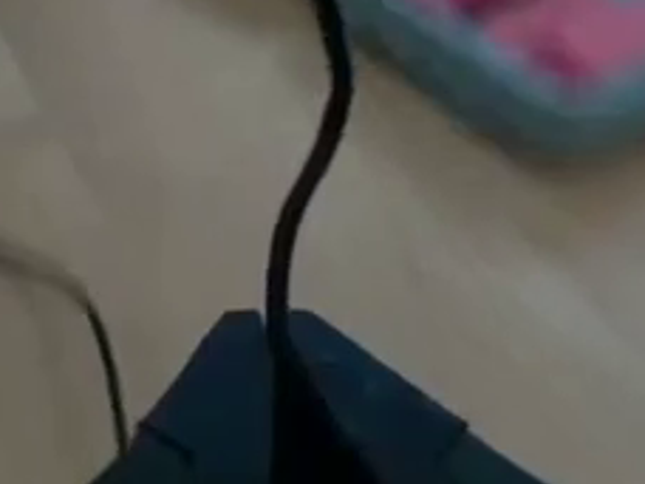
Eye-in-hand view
Prompt: Checking: how far is the spot at pixel [46, 482] from my camera right now (cm)? Reply in plain English.
Response: 16.9 cm from the camera.

Prompt: Compute the depth of the spot at pixel [114, 392] in camera coordinates. In cm, please. Reply in plain English.
Response: The camera is 18.5 cm from the spot at pixel [114, 392].

Prompt: The spot at pixel [601, 474] is it farther from camera than the spot at pixel [403, 431]? Return a boolean.
Response: True

Prompt: Can you tell how far the spot at pixel [188, 324] is from the camera (cm)? Reply in plain English.
Response: Its depth is about 19.9 cm.

Prompt: Which has the larger depth value, the spot at pixel [414, 298] or the spot at pixel [306, 148]? Reply in plain English.
Response: I think the spot at pixel [306, 148].

Prompt: Measure the straight-line distance from the spot at pixel [414, 298] to the spot at pixel [188, 324]. In cm, please. Reply in plain English.
Response: About 5.1 cm apart.

Prompt: Taking depth into account, what's the distance between the spot at pixel [601, 474] and the spot at pixel [46, 482] (cm)? Reply in plain English.
Response: 10.4 cm or so.

